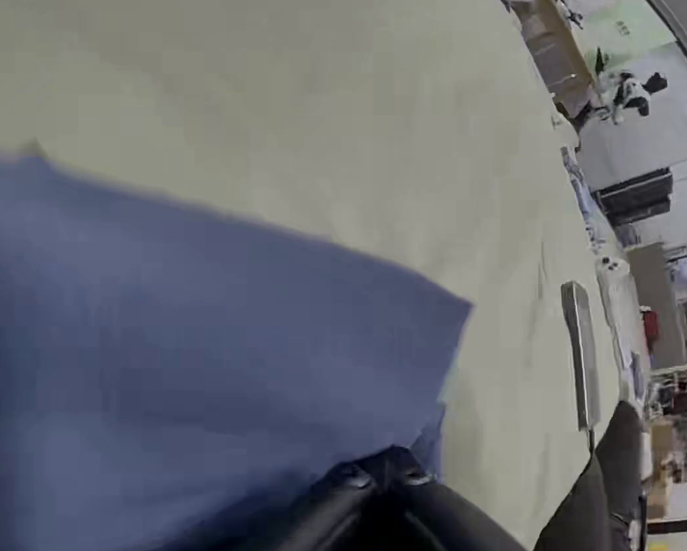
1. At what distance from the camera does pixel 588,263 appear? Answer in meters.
0.515
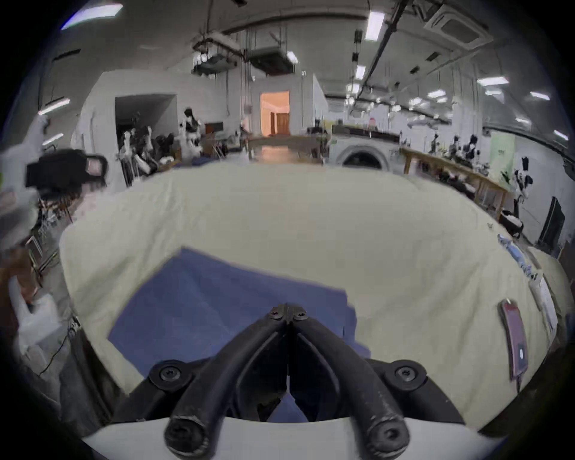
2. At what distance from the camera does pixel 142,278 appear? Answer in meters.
0.195
